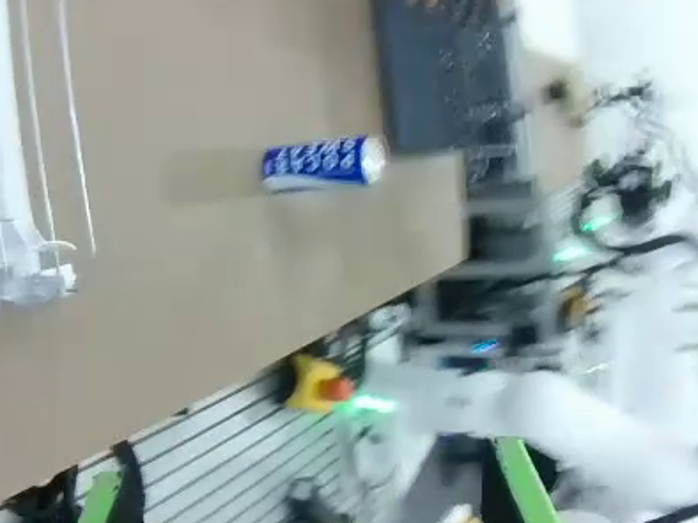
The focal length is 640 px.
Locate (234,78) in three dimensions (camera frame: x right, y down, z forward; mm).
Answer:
(-120, -197, 662)

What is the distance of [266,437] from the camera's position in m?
0.930

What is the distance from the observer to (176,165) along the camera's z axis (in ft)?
1.929

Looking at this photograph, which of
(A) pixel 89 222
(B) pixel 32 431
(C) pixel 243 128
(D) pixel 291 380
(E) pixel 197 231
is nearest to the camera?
(B) pixel 32 431

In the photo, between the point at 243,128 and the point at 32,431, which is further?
the point at 243,128

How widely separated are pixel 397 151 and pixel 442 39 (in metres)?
0.216

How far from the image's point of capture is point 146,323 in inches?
21.81

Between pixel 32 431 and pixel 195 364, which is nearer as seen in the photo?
pixel 32 431

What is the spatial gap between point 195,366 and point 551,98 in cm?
266.7

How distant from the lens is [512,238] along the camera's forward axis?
10.095 feet

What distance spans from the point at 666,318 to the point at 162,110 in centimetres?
312.4

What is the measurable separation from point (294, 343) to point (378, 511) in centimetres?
64.4

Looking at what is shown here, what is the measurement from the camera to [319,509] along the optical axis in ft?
3.267

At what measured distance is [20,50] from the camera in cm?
43.6

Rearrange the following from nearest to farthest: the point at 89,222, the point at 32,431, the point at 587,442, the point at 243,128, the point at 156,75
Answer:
the point at 32,431
the point at 89,222
the point at 156,75
the point at 243,128
the point at 587,442

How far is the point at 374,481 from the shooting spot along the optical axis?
1.170m

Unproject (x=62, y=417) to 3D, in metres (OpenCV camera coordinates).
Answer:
(-0.231, 0.126, 0.472)

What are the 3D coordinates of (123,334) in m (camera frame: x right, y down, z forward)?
(-0.196, 0.063, 0.530)

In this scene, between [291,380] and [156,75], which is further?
[291,380]

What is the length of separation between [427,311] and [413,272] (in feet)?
7.264

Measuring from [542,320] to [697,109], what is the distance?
215.3cm

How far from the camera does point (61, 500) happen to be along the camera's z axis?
573 mm

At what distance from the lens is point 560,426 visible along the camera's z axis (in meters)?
0.923
